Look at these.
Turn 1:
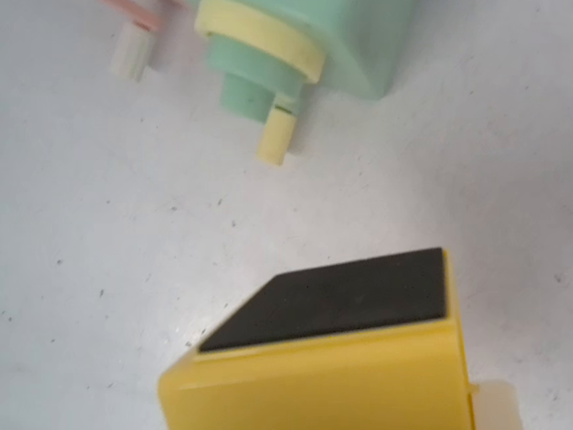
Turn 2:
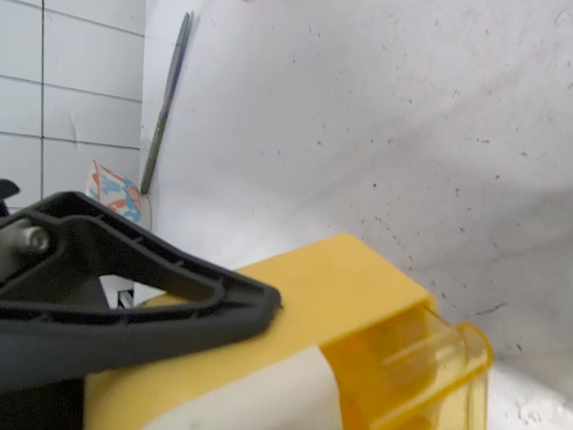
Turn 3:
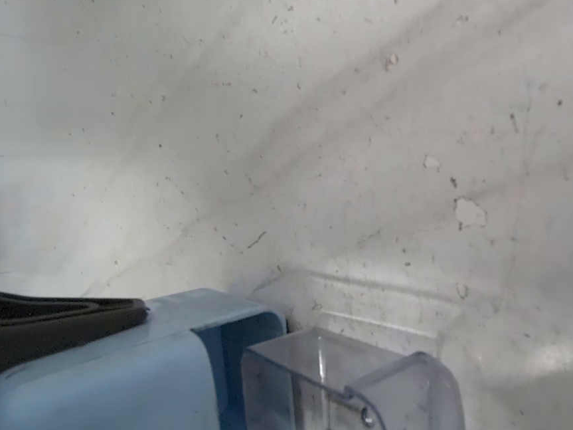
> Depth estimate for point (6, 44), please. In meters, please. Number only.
0.405
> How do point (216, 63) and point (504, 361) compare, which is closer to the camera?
point (504, 361)
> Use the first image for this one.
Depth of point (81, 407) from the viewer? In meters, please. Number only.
0.225
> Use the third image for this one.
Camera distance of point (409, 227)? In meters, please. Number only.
0.116
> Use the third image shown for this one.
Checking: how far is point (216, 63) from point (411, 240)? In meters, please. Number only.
0.103
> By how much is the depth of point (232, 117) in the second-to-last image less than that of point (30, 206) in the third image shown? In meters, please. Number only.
0.074
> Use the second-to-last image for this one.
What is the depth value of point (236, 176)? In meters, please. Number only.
0.342
